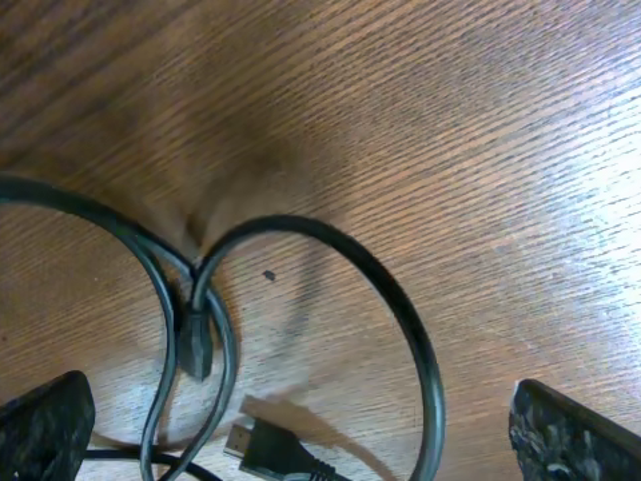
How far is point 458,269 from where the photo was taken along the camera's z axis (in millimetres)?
151

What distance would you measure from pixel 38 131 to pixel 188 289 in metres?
0.08

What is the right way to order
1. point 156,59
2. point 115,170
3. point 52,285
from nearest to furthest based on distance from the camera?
point 156,59 → point 115,170 → point 52,285

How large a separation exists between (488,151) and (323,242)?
0.06 m

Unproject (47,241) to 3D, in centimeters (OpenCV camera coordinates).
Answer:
(-11.2, 0.0, 17.2)

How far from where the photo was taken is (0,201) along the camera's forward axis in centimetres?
16.4

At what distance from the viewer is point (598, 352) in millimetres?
158

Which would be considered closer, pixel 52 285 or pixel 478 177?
pixel 478 177

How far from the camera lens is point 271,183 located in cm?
14.6

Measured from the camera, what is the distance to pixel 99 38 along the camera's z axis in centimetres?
13.2

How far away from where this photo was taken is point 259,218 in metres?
0.15

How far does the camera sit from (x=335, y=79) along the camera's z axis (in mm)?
127

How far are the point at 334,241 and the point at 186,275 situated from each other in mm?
61

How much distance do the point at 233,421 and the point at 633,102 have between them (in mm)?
198

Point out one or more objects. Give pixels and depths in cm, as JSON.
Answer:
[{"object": "small plug", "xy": [198, 349], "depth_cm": 18.0}]

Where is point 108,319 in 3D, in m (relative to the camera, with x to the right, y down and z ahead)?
(-0.094, 0.035, 0.188)

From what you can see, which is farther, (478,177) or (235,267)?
(235,267)

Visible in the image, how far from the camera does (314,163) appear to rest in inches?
5.52
